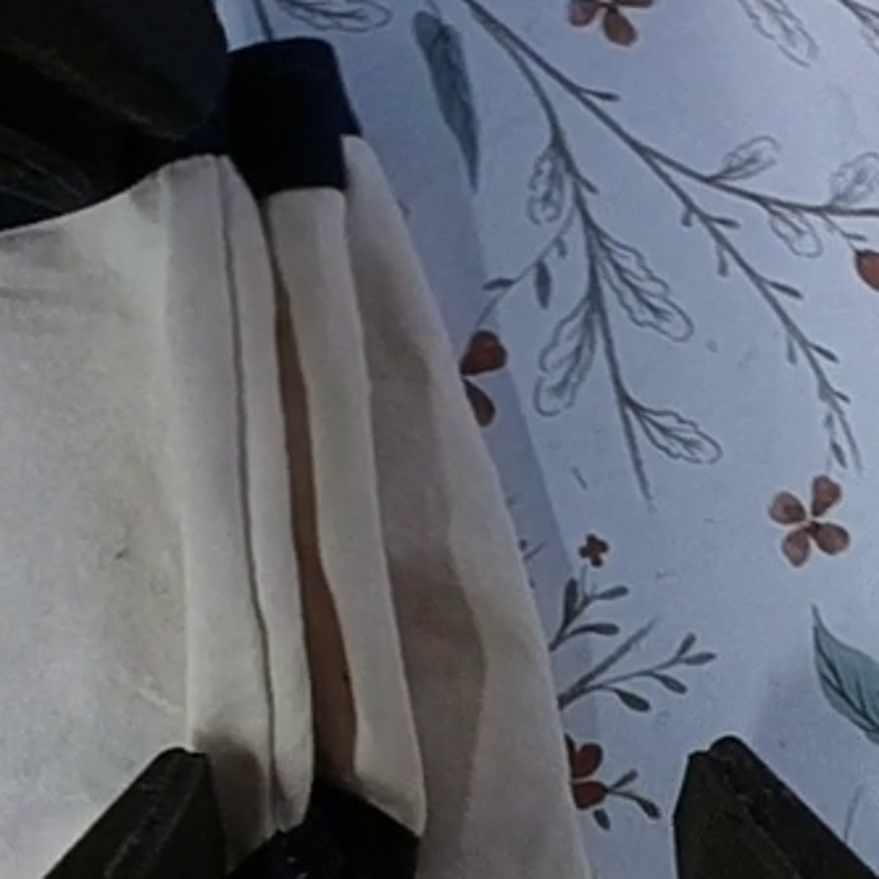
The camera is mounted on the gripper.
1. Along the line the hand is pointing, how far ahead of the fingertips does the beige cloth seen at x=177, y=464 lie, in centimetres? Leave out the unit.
1.9
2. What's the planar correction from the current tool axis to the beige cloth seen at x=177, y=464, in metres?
left by 0.031, then up by 0.033
